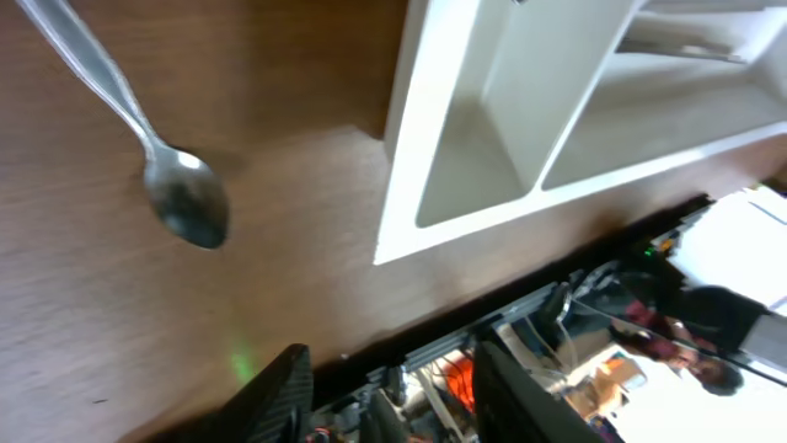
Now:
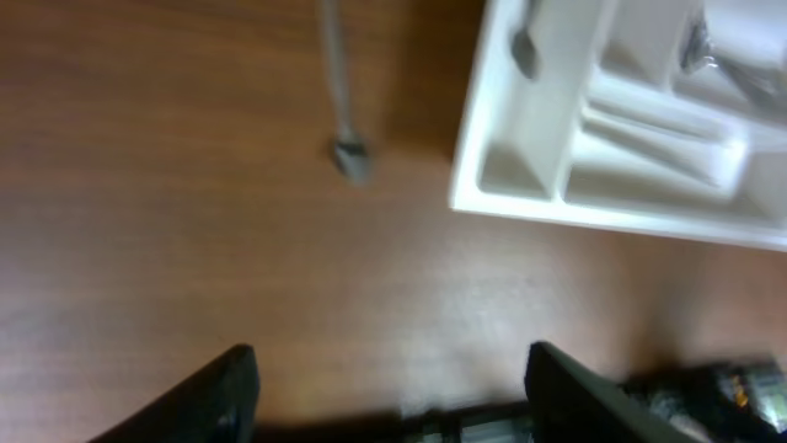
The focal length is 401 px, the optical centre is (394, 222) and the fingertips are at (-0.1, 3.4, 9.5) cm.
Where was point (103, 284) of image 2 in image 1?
out of view
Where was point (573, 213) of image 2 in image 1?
[549, 198]
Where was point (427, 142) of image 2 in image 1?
[329, 123]
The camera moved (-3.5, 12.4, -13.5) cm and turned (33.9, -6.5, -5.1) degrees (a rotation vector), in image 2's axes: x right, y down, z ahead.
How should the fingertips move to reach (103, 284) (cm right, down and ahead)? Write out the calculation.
In image 1: out of view, so can't triangulate
Estimated depth: about 25.7 cm
Right of the camera: about -18.9 cm
Down from the camera: about 4.0 cm
From the fingertips = (right, down, depth) - fingertips = (-18.9, 4.0, 25.7) - (-0.1, 3.4, 9.5) = (-18.8, 0.6, 16.2) cm
Would closing now pinch that exact spot? no
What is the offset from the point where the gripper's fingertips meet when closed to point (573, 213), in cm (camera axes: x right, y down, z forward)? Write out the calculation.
In image 1: (549, 198)
Lens distortion: small
Corrected for the turn = (549, 198) rotated by (-33.9, 6.5, 5.1) degrees = (628, 486)
Disparity in y = 486 - 213 = 273 px
Pixels from centre = 486 - 222 = 264 px
Depth = (focal length * move down - pixels from centre * move ahead) / disparity = (401 * 12.4 - 264 * (-13.5)) / 273 = (4972.4 - (-3564)) / 273 = 8536.4 / 273 = 31.3 cm
Right of the camera = (x - centre x) * depth / focal length = (573 - 394) * 31.3 / 401 = 14.0 cm
Down from the camera = (y - centre y) * depth / focal length = (213 - 222) * 31.3 / 401 = -0.7 cm
From the fingertips = (right, down, depth) - fingertips = (14.0, -0.7, 31.3) - (-0.1, 3.4, 9.5) = (14.1, -4.1, 21.8) cm
Would closing now pinch that exact spot? no
